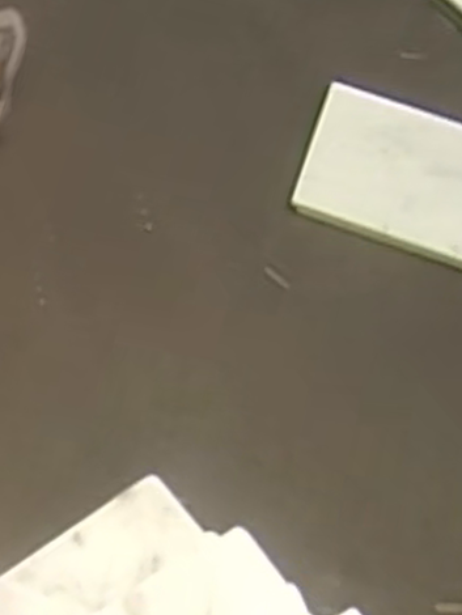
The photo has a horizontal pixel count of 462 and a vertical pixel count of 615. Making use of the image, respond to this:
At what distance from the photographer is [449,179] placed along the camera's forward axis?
1571mm

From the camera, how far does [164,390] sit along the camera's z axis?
141.3 centimetres

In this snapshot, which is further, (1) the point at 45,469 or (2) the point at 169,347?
(2) the point at 169,347

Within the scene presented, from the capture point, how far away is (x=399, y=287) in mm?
1505

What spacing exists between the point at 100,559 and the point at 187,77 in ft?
4.525

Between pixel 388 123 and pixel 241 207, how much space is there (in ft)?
0.907

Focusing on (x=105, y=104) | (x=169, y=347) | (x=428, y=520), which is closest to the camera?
(x=428, y=520)

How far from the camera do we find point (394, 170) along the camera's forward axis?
157.1cm

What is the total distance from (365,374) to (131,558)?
36.54 inches

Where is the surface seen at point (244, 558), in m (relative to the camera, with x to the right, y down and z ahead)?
(0.007, 0.139, 0.548)

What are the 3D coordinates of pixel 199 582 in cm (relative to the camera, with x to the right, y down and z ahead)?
(-1.7, 14.6, 52.3)

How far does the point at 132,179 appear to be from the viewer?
1.599 meters

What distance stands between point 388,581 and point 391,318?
40.1 centimetres

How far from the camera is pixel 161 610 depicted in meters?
0.498

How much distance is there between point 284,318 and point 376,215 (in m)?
0.217

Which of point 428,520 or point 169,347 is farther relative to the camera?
point 169,347

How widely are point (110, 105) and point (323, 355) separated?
0.664 metres

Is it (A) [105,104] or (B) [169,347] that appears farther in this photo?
(A) [105,104]

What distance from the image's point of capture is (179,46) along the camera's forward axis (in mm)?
1814

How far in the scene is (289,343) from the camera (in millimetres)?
1459

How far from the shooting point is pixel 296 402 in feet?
4.616

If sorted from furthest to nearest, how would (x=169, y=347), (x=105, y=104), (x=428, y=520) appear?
(x=105, y=104) > (x=169, y=347) > (x=428, y=520)

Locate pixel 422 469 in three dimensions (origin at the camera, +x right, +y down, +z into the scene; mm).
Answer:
(255, 217, 1347)
